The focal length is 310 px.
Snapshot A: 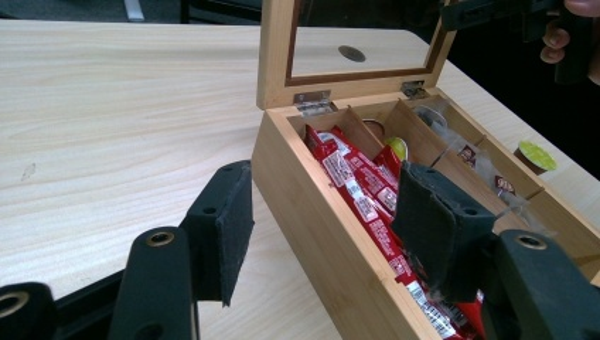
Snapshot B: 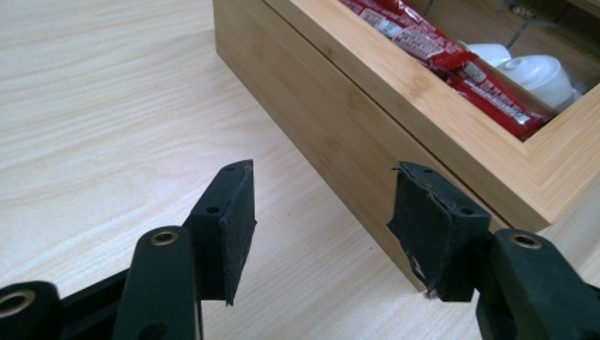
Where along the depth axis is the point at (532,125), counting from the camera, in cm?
Somewhere near 14.1 centimetres.
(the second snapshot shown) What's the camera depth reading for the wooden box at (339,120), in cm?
The depth is 15.7 centimetres.
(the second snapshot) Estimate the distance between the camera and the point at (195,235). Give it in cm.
I'd say 7.4 centimetres.
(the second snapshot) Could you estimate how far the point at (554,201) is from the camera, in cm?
About 10.0 centimetres from the camera.
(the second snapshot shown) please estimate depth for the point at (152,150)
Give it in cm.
Roughly 19.1 centimetres.
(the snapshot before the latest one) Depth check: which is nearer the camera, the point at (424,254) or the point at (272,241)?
The point at (424,254) is closest.
